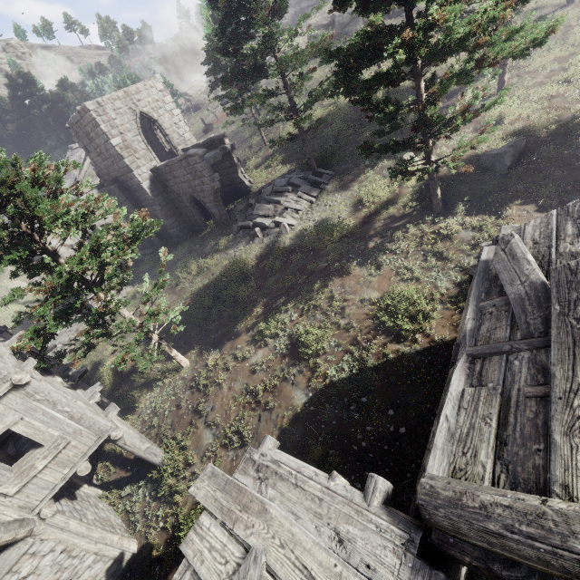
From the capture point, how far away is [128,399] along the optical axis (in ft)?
42.6

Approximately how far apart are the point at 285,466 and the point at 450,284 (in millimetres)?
7756

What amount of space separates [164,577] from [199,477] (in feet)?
18.9

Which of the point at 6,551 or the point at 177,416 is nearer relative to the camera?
the point at 6,551

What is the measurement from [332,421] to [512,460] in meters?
5.70

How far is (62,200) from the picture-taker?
25.6ft

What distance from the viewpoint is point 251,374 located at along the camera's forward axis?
10.3 meters

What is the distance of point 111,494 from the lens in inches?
399

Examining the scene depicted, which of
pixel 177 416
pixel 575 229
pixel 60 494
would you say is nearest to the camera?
pixel 575 229

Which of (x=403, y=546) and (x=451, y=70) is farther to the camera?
(x=451, y=70)

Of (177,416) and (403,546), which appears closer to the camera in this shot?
(403,546)

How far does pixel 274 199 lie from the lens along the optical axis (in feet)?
55.0

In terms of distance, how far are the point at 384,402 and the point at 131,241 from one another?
9.23m

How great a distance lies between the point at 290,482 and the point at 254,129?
34340mm

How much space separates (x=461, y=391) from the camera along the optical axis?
3506mm

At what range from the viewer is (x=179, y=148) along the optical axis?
21812 mm

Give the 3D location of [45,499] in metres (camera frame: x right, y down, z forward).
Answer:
(-5.97, 5.13, 7.09)

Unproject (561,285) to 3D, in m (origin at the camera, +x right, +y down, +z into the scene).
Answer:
(3.05, -0.05, 3.26)

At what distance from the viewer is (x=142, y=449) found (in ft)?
28.9

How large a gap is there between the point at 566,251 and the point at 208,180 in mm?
17461

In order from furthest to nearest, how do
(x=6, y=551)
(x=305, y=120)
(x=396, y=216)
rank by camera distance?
(x=305, y=120)
(x=396, y=216)
(x=6, y=551)

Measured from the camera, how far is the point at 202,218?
70.3 feet

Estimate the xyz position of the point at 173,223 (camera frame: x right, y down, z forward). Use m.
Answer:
(-8.80, -5.03, 21.91)
